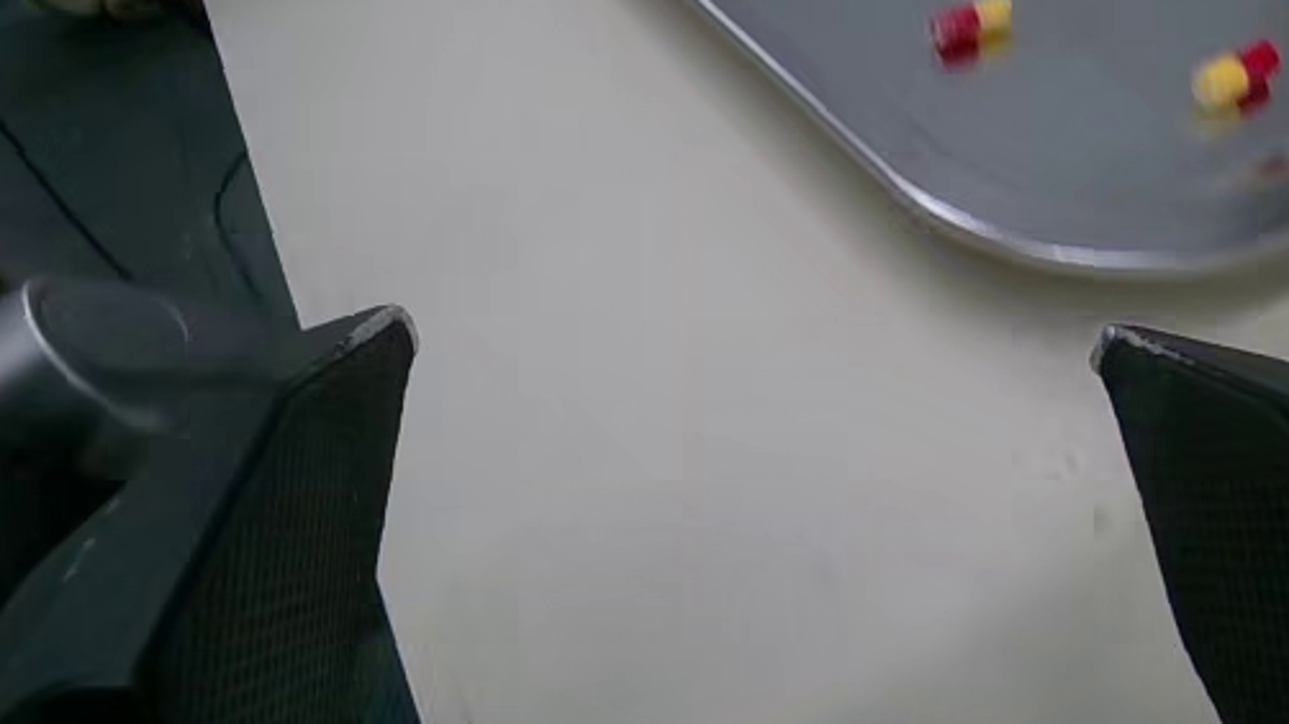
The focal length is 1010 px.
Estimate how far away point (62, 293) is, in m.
0.409
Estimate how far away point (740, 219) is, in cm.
20.4
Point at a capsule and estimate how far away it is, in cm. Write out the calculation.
Location: (982, 19)
Edge pixels: (932, 42), (1009, 13)
Size in pixels = sqrt((1009 - 932)**2 + (42 - 13)**2) = 82 px
Physical size ~ 1.9 cm
Distance = focal length * physical size / size in pixels = 1010 * 1.9 / 82 = 23.4 cm
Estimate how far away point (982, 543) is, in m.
0.148
